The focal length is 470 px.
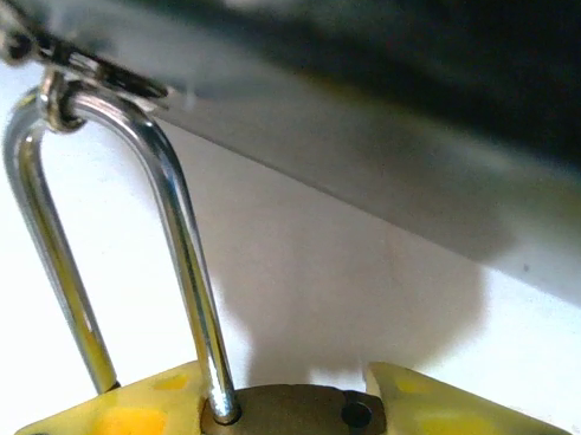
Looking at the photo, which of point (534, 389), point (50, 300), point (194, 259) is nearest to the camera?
point (194, 259)

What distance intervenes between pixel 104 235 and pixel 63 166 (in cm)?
2.2

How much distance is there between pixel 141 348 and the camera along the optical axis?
108mm

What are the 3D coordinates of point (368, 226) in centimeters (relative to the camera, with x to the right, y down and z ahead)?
(1.7, 0.2, 10.0)

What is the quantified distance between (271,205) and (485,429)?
60 mm

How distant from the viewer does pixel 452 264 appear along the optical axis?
9.6 cm

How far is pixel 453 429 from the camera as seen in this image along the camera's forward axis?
7.2 centimetres

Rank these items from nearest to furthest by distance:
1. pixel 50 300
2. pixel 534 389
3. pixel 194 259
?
pixel 194 259
pixel 534 389
pixel 50 300

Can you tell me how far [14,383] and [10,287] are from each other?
2.4 centimetres

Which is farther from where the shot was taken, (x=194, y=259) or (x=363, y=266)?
(x=363, y=266)

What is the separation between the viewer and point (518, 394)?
0.09 meters

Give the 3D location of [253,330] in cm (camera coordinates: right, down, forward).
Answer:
(-0.8, 2.5, 10.3)

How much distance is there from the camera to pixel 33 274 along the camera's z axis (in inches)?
4.52

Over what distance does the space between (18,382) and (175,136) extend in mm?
73

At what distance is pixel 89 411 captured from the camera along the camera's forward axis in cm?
7.0

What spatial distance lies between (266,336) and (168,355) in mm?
24

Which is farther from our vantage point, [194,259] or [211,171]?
[211,171]

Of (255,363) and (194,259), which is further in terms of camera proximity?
(255,363)

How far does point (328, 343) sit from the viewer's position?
100 millimetres

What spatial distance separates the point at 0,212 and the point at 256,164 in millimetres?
69

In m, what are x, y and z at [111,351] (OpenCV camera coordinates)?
(-0.042, 0.032, 0.109)

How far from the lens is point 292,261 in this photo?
103mm

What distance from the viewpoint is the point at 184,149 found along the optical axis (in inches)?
4.32
